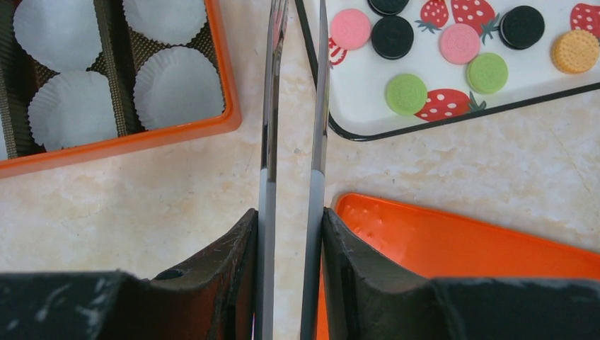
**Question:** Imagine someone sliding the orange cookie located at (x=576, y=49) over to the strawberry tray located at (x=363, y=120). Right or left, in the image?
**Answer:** left

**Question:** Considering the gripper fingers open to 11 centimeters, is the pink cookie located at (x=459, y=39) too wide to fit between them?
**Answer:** No.

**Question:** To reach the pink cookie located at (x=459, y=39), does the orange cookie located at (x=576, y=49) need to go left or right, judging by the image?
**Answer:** left

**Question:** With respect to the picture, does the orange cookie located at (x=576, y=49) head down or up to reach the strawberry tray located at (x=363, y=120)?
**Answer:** down

